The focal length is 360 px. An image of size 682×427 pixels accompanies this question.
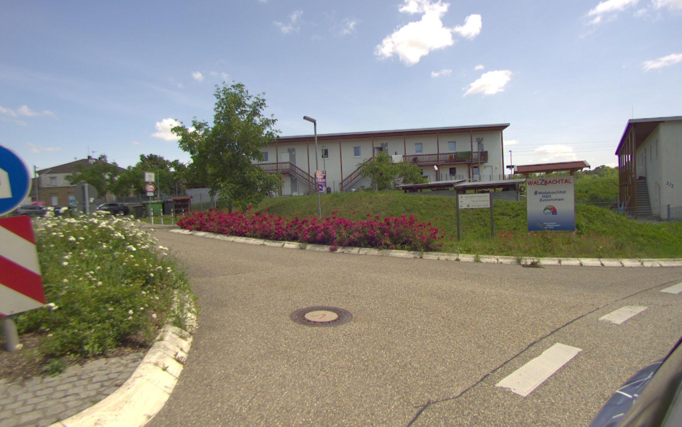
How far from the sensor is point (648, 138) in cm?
3204

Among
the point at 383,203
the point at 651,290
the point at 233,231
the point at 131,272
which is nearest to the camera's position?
the point at 131,272

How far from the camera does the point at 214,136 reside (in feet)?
69.4

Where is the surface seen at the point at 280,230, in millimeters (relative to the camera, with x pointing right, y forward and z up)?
(-2226, 13287, -594)

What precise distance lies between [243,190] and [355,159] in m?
22.7

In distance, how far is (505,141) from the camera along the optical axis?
39.9 metres

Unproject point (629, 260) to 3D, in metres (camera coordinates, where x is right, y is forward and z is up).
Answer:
(7.42, 9.42, -1.16)

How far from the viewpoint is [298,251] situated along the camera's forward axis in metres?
11.4

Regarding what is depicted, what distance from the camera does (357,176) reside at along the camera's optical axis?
41.8 m

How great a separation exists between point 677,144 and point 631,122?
2973mm

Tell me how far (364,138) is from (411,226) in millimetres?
31060

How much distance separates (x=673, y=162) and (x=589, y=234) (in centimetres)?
1901

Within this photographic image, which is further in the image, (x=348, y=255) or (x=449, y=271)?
(x=348, y=255)

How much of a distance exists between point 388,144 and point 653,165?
23602mm

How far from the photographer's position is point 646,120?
2426 cm

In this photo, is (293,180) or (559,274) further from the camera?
(293,180)

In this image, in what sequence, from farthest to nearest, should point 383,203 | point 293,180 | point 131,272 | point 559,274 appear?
point 293,180
point 383,203
point 559,274
point 131,272

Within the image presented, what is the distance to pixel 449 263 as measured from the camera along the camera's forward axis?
9351 millimetres

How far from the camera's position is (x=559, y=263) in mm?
9352

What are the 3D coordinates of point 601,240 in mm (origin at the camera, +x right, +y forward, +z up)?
(7498, 10502, -757)

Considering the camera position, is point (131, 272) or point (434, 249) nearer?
point (131, 272)

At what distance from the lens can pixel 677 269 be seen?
8750 mm

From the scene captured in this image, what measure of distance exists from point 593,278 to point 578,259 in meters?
2.08
